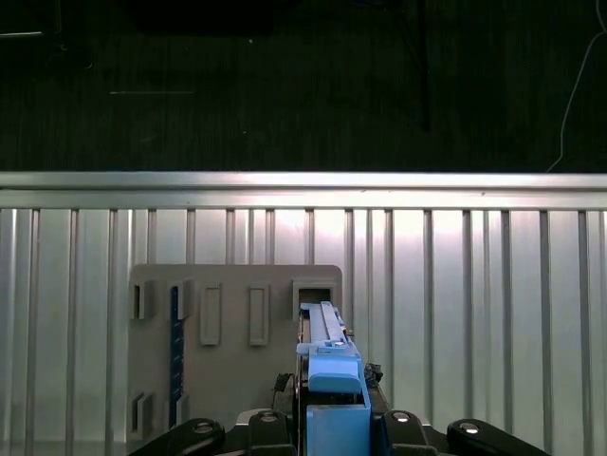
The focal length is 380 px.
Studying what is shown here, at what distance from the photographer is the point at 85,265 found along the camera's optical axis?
1.225 ft

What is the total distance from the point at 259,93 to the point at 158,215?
0.917 metres

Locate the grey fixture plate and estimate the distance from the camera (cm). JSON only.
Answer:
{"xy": [228, 333], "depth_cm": 36.3}

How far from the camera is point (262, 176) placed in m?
0.375

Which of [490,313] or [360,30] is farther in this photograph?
[360,30]

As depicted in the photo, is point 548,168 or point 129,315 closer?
point 129,315

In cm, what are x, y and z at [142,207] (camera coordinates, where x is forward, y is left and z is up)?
(37.6, 16.0, 2.6)

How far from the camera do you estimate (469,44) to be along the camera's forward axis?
1206 mm

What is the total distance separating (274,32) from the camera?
119.6 cm

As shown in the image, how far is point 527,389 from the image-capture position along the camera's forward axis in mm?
374

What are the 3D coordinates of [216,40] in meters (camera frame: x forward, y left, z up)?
(1.195, 0.274, 0.617)

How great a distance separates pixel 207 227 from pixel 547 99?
1.298 meters

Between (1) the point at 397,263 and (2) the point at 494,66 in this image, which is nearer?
(1) the point at 397,263

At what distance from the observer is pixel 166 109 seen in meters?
1.186

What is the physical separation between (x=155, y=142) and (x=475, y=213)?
3.477 feet

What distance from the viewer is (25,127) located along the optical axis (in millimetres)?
1180

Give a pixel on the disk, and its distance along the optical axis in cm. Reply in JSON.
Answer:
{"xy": [329, 366], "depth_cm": 13.6}

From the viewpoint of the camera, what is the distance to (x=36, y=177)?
374 mm

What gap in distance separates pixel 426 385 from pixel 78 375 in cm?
34.7
